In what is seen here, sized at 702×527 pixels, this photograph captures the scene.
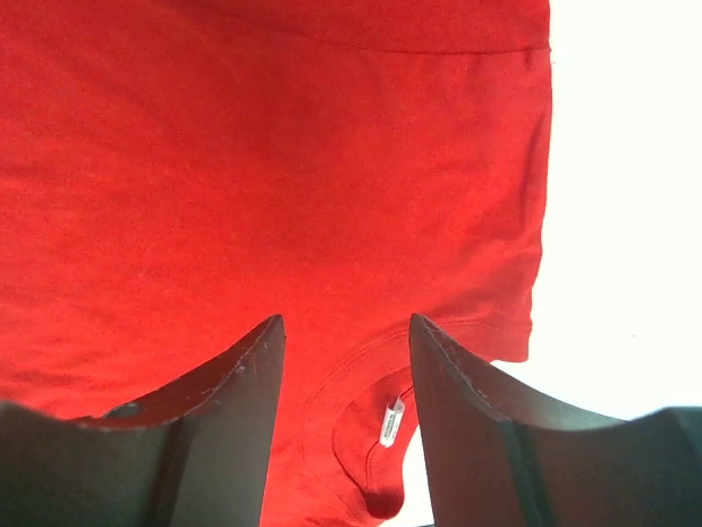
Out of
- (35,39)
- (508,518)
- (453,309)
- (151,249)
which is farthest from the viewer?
(453,309)

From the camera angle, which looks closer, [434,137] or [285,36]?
[285,36]

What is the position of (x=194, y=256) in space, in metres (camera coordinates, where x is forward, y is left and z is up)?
(0.215, 0.076, 0.004)

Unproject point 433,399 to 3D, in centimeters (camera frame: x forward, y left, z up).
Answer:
(10.6, -2.0, -3.3)

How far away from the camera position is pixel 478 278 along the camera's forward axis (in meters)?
0.229

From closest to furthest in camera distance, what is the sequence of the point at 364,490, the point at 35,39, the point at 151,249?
the point at 35,39 < the point at 151,249 < the point at 364,490

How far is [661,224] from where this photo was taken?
0.732 ft

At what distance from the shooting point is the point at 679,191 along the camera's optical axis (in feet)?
0.702

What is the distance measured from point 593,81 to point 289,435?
257 mm

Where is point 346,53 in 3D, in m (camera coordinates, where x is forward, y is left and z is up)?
(0.170, 0.002, 0.080)

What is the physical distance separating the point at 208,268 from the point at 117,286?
48 millimetres

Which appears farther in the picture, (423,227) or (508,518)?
(423,227)

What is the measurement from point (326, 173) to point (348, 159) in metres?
0.012

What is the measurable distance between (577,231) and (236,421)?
0.199 m

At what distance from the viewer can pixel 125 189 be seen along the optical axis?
0.196 meters

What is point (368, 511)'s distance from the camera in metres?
0.328

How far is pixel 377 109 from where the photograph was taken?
0.598ft

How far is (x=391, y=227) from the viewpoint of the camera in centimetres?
21.2

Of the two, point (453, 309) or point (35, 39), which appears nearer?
point (35, 39)

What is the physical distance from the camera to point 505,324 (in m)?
0.242

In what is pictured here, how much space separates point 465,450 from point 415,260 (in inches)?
5.88

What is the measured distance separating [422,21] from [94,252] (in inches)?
7.03

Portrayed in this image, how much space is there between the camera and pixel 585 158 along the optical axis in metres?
0.202
